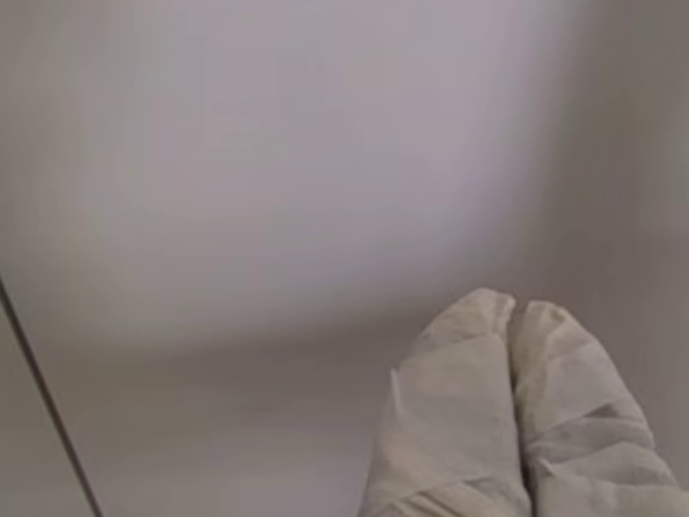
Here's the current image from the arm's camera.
point [93, 86]–point [162, 190] distance (cm) = 6
depth of point [144, 290] (cm) = 58
line length point [144, 290] to point [659, 75] (cm) = 26
point [299, 93] camera range (cm) = 52
range point [299, 93] to point [352, 214] (cm) = 8
range to point [162, 190] (cm) = 54
distance camera to point [93, 86] (cm) = 50
